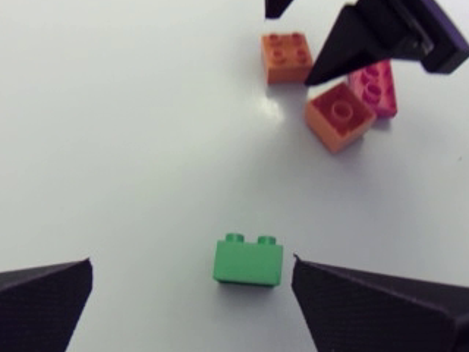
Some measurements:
A gripper closing on the green brick near <251, 260> needs an opening of about 1.9 centimeters.
Of the red brick near <375, 87> and the green brick near <251, 260>, the shallower in depth is the green brick.
At full length, the green brick near <251, 260> measures close to 3.2 centimeters.
